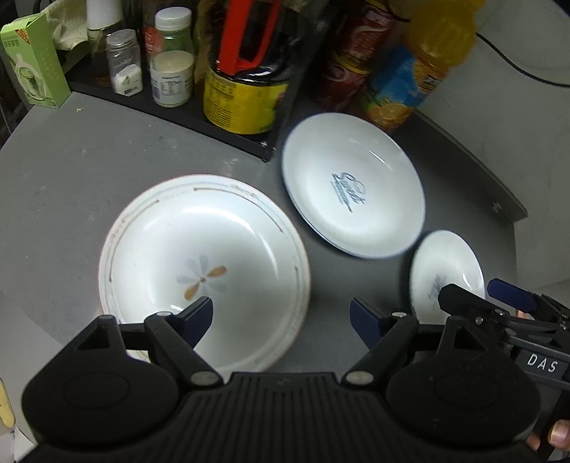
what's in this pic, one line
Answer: A top-down view of white plates on a grey surface, with assorted food-type containers at the top and a black gripper in the foreground.
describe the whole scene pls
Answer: Three white plates of different sizes lie on a grey surface, with black gripper parts along the bottom and right edge. Behind them, jars, cans, a green carton and an orange bottle stand around a dark rack or frame. A bare pinkish-beige surface and a black cable are at the upper right.
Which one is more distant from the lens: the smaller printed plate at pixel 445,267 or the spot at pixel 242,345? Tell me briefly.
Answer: The smaller printed plate at pixel 445,267, it's more distant.
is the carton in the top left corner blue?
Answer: No, it's green.
